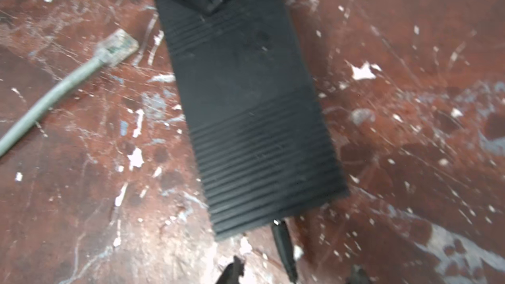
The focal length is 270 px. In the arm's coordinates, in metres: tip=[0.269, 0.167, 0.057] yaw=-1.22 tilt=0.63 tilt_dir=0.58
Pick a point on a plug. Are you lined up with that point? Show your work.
Plug: pixel (284, 244)
Spot straight below the gripper: (302, 237)
Error right in the image ~ -0.008 m
Error up in the image ~ -0.002 m
Image right, in the arm's axes = (cos(yaw), sin(yaw)) = (cos(-1.22), sin(-1.22)) = (0.344, -0.939)
Image up, in the arm's axes = (-sin(yaw), cos(yaw)) = (0.939, 0.344)
Move = error right * image right + error up * image up = -0.008 * (0.344, -0.939) + (-0.002) * (0.939, 0.344) = (-0.005, 0.007) m
Goal = tip + move = (0.269, 0.167) + (-0.005, 0.007) = (0.264, 0.174) m
Length of the move = sqrt((-0.005)**2 + 0.007**2) = 0.009 m
Lined up (within 0.02 m)? 0.009 < 0.02, so yes
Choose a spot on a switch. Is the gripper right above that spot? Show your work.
Switch: pixel (249, 97)
Spot straight below the gripper: (302, 237)
Error right in the image ~ -0.022 m
Error up in the image ~ 0.065 m
Image right, in the arm's axes = (cos(yaw), sin(yaw)) = (cos(-1.22), sin(-1.22)) = (0.344, -0.939)
Image up, in the arm's axes = (-sin(yaw), cos(yaw)) = (0.939, 0.344)
Move = error right * image right + error up * image up = -0.022 * (0.344, -0.939) + 0.065 * (0.939, 0.344) = (0.053, 0.043) m
Goal = tip + move = (0.269, 0.167) + (0.053, 0.043) = (0.322, 0.210) m
Length of the move = sqrt(0.053**2 + 0.043**2) = 0.068 m
Lined up (within 0.02 m)? 0.068 >= 0.02, so no
